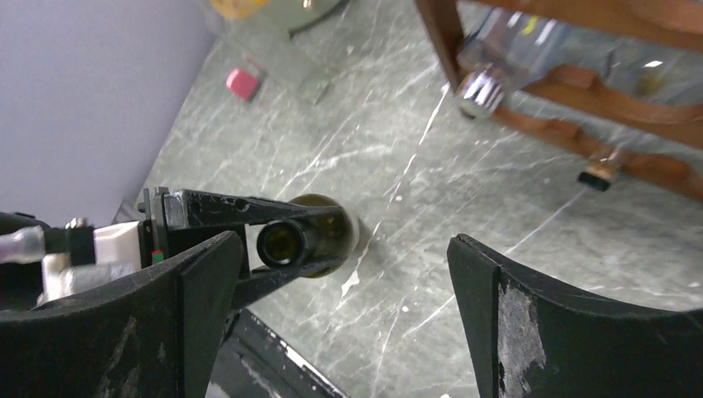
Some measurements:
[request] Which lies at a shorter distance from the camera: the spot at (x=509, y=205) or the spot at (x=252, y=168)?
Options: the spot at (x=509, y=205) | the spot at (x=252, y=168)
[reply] the spot at (x=509, y=205)
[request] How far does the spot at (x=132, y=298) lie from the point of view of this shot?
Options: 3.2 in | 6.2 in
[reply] 3.2 in
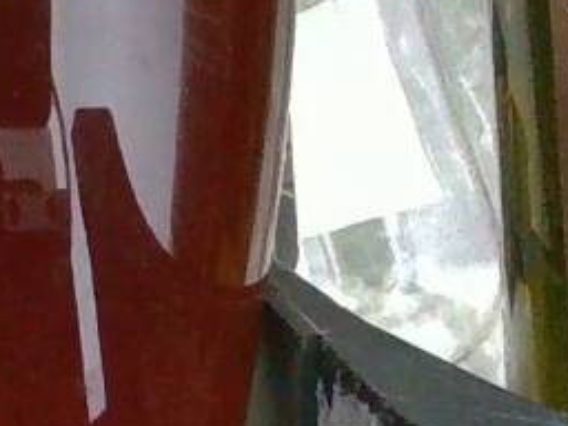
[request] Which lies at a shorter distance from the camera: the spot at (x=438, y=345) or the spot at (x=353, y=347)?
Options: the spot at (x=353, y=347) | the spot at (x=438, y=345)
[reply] the spot at (x=353, y=347)
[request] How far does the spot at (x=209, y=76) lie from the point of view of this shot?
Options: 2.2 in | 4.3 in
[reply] 4.3 in
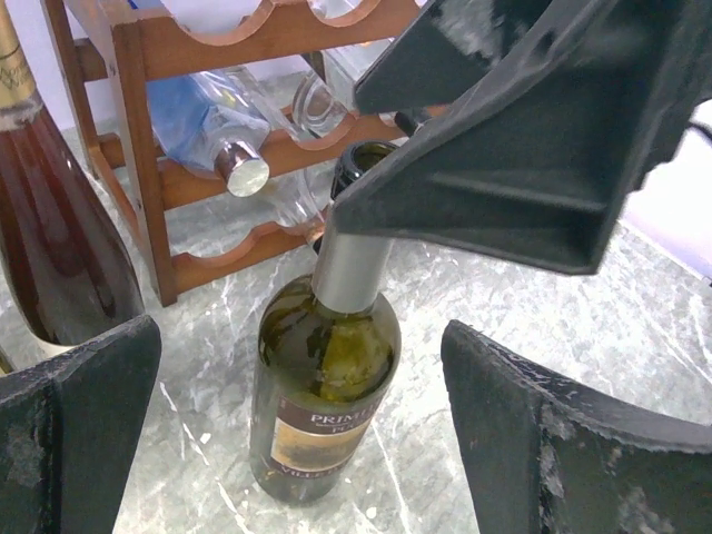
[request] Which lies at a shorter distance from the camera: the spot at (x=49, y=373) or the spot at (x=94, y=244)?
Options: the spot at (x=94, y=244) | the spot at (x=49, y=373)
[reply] the spot at (x=49, y=373)
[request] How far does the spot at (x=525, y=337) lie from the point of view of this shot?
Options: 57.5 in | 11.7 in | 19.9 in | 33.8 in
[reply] 19.9 in
